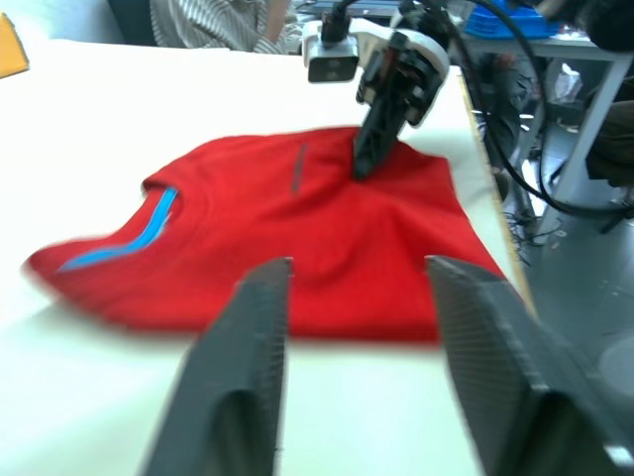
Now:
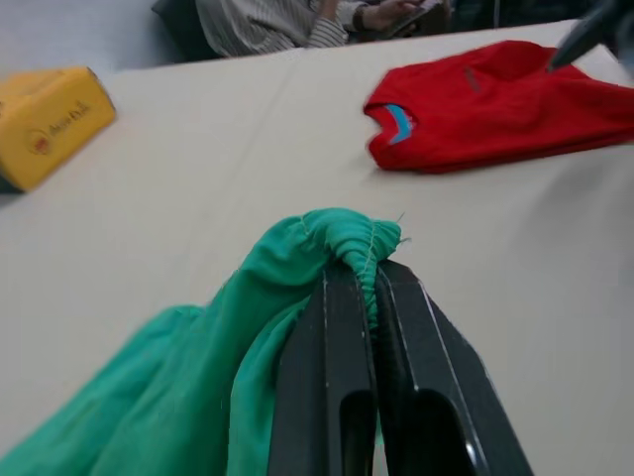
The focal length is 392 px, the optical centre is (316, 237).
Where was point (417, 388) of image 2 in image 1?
on the gripper
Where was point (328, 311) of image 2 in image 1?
on the gripper
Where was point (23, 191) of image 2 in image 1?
out of view
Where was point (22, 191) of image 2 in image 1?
out of view
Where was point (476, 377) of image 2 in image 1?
on the gripper
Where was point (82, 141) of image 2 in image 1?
out of view
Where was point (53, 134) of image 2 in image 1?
out of view
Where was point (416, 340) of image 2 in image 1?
on the gripper
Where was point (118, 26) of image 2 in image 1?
out of view
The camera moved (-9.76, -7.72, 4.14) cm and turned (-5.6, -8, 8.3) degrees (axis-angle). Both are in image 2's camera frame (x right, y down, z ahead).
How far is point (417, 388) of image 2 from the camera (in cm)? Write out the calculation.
In image 1: it moves with the camera, so can't triangulate
Depth ≈ 5.9 cm
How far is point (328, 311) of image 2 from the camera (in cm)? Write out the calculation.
In image 1: it moves with the camera, so can't triangulate
Depth ≈ 6.9 cm
